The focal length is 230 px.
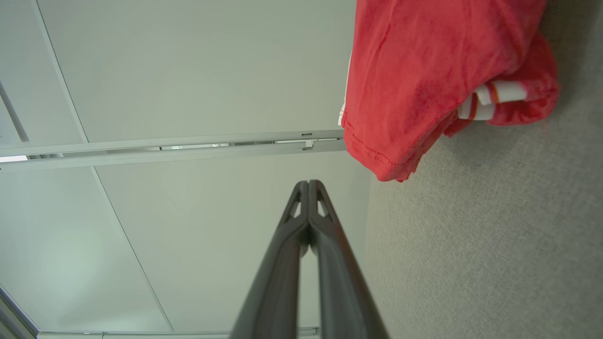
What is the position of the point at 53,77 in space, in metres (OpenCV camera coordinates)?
(-0.433, -0.157, 0.384)

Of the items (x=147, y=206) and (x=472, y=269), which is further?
(x=147, y=206)

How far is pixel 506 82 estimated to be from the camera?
96 millimetres

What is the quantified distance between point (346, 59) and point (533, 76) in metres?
0.339

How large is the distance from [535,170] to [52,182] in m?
0.734

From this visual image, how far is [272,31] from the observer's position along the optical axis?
1.233 feet

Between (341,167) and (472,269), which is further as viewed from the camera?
(341,167)

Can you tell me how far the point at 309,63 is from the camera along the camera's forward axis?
0.398 metres

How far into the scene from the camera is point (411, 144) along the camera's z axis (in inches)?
5.01

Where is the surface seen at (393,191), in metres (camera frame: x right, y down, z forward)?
(0.108, 0.028, 0.274)

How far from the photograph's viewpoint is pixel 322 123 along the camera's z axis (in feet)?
1.441

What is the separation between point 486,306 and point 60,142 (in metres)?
0.668

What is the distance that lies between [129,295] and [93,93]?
0.535 m

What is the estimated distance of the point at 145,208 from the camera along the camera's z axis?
49.9cm

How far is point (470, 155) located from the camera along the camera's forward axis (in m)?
0.157

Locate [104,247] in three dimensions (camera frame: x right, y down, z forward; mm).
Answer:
(-471, 191, 542)

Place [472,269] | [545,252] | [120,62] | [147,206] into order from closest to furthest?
[545,252]
[472,269]
[120,62]
[147,206]

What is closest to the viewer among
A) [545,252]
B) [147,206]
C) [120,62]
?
[545,252]

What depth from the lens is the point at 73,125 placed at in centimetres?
41.9

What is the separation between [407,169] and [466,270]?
9.6 cm

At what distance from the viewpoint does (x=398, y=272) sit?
0.283 metres

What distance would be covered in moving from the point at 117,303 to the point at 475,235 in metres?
0.854
